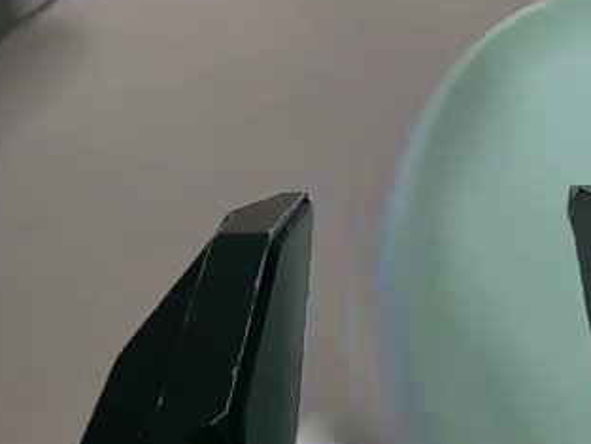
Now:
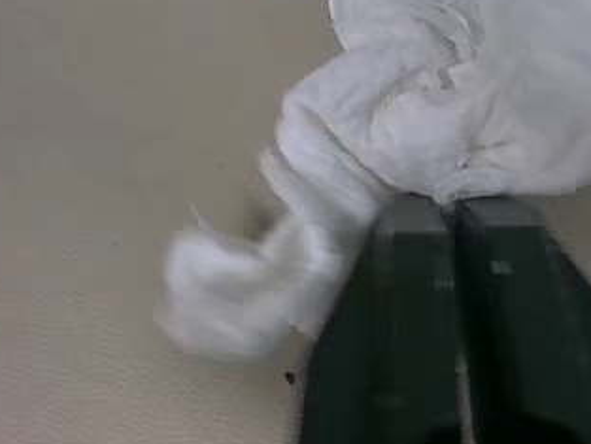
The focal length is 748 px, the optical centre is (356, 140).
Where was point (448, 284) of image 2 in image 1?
on the gripper
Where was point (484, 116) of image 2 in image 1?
out of view
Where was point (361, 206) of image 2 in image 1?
out of view
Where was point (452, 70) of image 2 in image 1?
out of view
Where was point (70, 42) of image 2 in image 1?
out of view
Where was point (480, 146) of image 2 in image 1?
out of view
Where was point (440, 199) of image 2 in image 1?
out of view
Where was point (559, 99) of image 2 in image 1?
out of view
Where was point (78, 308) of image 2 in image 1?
out of view
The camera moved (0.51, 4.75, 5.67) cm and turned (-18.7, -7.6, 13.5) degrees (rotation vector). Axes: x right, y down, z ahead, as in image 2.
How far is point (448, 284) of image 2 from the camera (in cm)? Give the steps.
Match in image 1: it moves with the camera, so can't triangulate
Depth by eye ≈ 7.2 cm
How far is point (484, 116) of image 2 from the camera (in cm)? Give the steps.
Match in image 1: out of view, so can't triangulate
Depth by eye ≈ 9.6 cm
